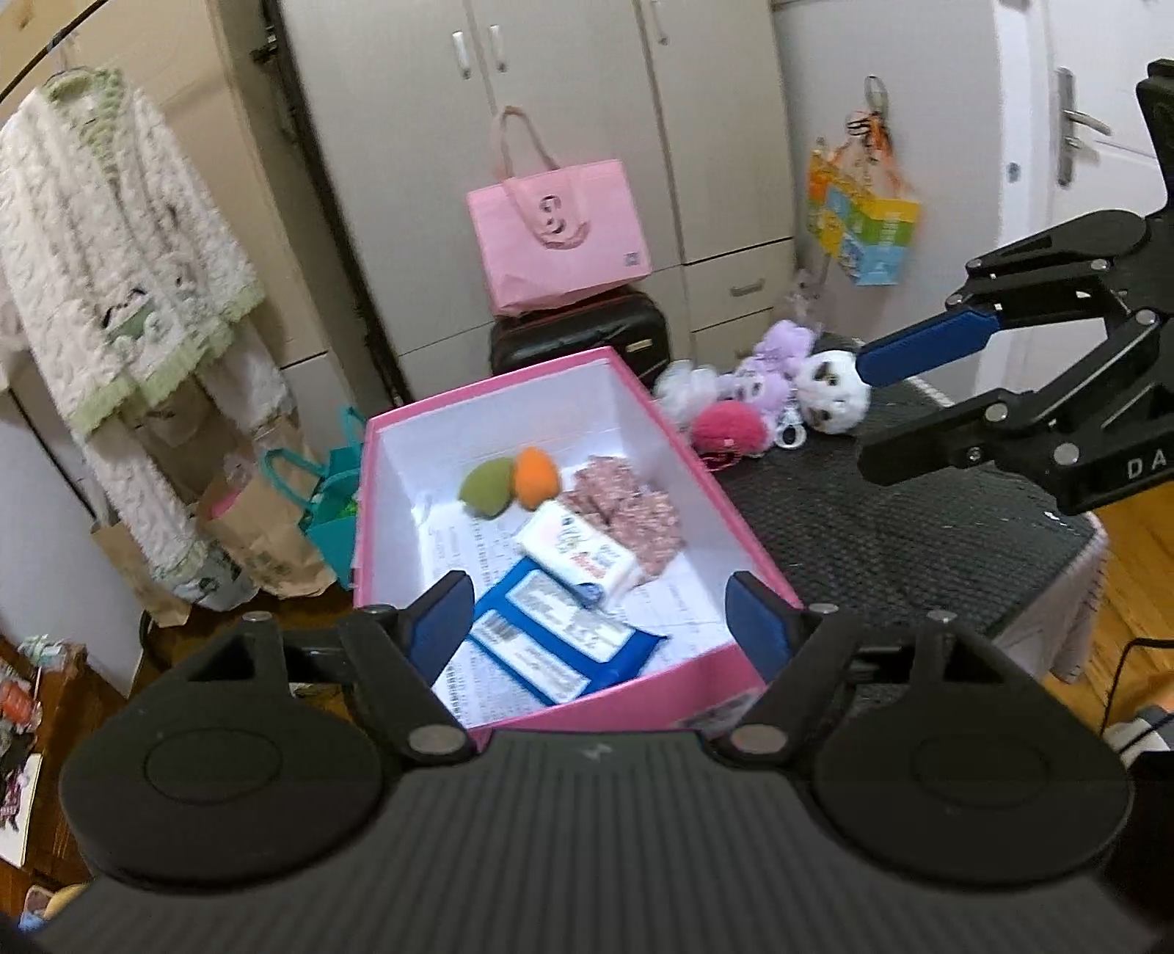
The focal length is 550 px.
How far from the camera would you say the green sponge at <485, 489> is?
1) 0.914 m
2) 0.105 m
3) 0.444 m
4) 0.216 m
3
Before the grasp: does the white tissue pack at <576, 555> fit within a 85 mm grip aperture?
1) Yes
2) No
1
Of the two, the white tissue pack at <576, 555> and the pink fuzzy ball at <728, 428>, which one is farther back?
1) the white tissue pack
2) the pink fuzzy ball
2
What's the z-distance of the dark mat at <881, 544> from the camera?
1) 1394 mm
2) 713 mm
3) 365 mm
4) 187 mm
3
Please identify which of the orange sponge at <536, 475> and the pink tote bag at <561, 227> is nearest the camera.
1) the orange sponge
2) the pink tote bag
1
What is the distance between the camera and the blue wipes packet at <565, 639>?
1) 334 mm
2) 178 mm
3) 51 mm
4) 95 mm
1
